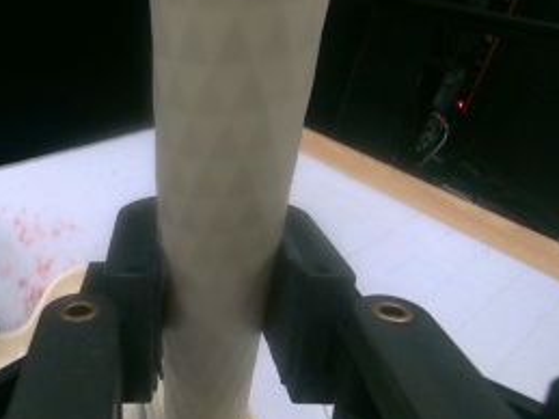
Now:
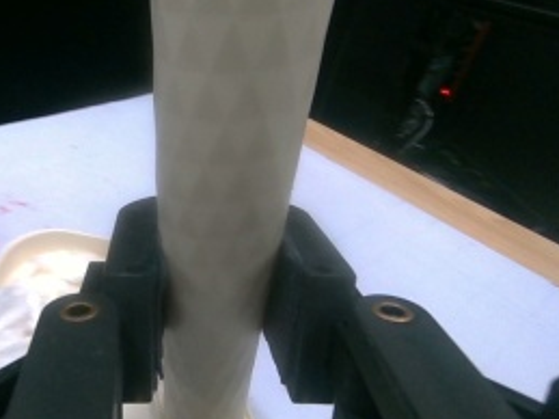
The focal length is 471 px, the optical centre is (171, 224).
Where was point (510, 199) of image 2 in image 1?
[533, 208]
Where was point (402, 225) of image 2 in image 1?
[420, 236]
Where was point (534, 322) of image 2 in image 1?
[549, 322]
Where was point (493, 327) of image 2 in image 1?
[509, 326]
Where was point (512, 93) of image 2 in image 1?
[529, 103]
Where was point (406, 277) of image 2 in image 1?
[426, 283]
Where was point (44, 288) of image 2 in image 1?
hidden
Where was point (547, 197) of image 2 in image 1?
out of view
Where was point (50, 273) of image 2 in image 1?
hidden
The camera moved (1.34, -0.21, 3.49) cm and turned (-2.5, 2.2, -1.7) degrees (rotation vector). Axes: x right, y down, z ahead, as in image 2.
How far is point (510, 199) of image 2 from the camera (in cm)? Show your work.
Same point in image 1: (533, 208)
Lens distortion: small
Without the rotation = (533, 208) rotated by (2.5, -2.2, 1.7) degrees = (506, 198)
Parallax in x = 506 - 510 = -4 px, too small to triangulate
Depth by eye: about 159.2 cm
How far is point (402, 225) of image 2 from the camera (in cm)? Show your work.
Same point in image 1: (420, 236)
Lens distortion: small
Without the rotation = (420, 236) rotated by (2.5, -2.2, 1.7) degrees = (397, 222)
Parallax in x = 397 - 402 = -5 px, too small to triangulate
Depth by eye: about 36.9 cm
